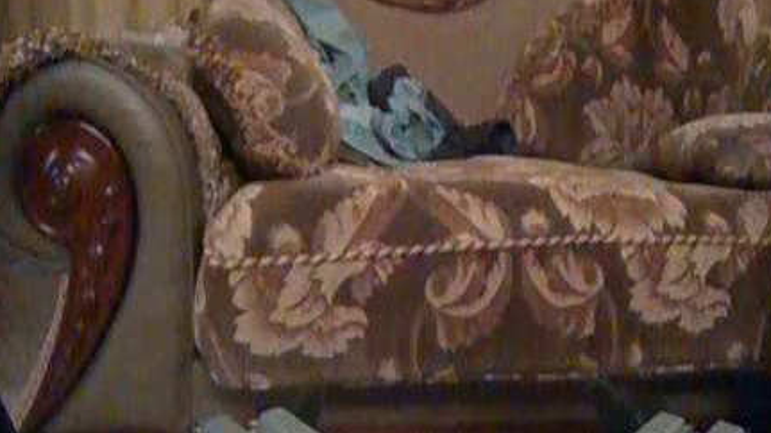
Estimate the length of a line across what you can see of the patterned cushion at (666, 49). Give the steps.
Real size ≈ 74.6 cm
Edge pixels: (514, 127), (753, 5)
Apparent size = √((753 − 514)² + (127 − 5)²) = 268 px
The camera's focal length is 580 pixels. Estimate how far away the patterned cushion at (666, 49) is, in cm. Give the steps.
Depth = focal length × real size / apparent size = 580 × 74.6 / 268 = 161.4 cm
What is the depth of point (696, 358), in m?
0.946
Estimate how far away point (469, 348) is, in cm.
88.0
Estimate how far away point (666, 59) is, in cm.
157.4
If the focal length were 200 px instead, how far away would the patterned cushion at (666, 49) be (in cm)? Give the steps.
Depth = focal length × real size / apparent size = 200 × 74.6 / 268 = 55.7 cm
